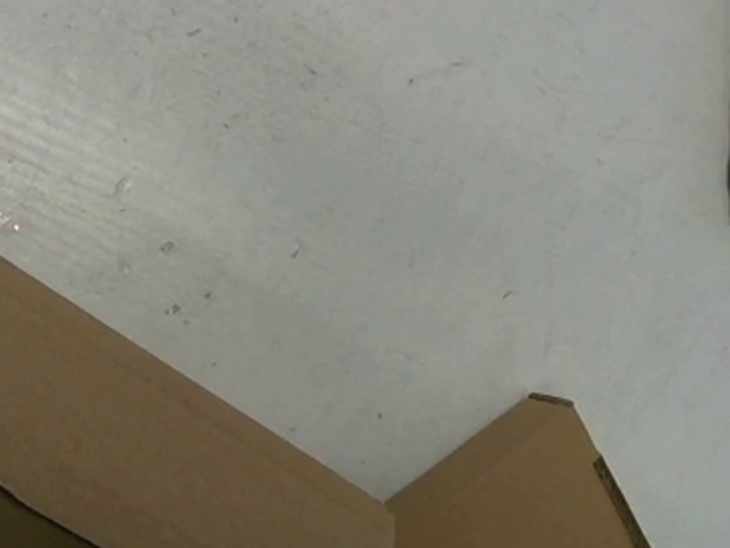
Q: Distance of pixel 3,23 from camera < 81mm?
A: no
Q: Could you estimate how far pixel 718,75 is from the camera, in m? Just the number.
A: 0.263
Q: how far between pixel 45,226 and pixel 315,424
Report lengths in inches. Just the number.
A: 3.5
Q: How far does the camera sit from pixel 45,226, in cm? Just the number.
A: 19.5
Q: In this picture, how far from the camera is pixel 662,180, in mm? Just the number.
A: 259
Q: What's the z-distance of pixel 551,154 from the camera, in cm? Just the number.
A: 24.4
